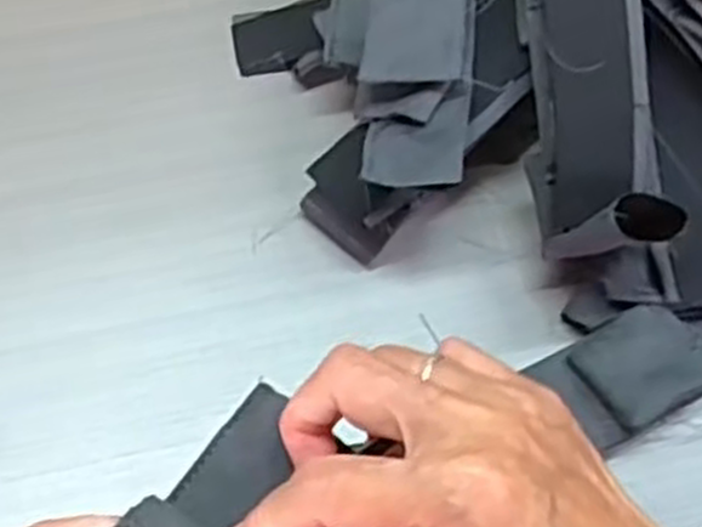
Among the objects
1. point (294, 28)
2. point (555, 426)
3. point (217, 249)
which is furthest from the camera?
point (294, 28)

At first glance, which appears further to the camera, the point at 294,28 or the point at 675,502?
the point at 294,28

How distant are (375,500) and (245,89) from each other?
301mm

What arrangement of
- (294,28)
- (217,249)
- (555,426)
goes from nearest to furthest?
(555,426) < (217,249) < (294,28)

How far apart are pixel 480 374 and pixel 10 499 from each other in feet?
0.712

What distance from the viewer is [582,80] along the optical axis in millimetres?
428

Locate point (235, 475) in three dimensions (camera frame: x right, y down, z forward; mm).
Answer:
(-38, 68, 318)

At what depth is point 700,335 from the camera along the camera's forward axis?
0.435m

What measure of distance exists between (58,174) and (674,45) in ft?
1.032

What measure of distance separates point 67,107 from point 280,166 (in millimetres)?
131

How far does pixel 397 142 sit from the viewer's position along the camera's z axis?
1.405 feet

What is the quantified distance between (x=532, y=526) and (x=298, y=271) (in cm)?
22.0

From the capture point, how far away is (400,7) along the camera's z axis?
442 millimetres

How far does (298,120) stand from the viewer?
500mm

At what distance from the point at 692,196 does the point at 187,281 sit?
0.780 feet

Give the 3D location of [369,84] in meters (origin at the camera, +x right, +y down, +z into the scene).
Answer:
(0.008, -0.082, 0.438)

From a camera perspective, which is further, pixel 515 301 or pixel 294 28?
pixel 294 28

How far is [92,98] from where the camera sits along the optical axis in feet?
1.714

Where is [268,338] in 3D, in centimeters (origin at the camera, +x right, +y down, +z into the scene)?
(-3.8, 3.3, 44.3)

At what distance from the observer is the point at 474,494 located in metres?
0.260

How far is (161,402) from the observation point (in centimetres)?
43.0

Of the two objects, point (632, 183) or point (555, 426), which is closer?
point (555, 426)

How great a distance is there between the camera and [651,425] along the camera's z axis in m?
0.417
